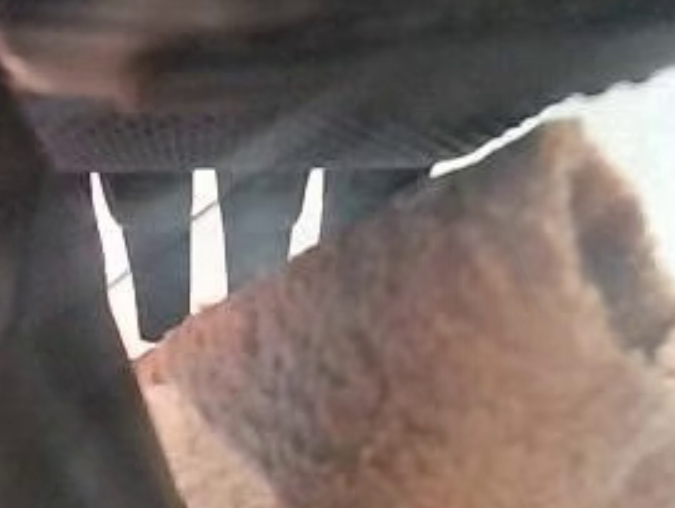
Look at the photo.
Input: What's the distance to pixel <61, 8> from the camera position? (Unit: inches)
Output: Around 2.0 in
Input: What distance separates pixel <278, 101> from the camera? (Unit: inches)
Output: Around 2.4 in
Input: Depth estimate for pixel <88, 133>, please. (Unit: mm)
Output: Around 61 mm
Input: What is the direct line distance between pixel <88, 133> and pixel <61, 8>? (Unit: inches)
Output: Around 0.5 in
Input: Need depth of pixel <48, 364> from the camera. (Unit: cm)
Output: Around 5.6 cm
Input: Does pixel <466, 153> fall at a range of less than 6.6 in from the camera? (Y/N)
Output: Y
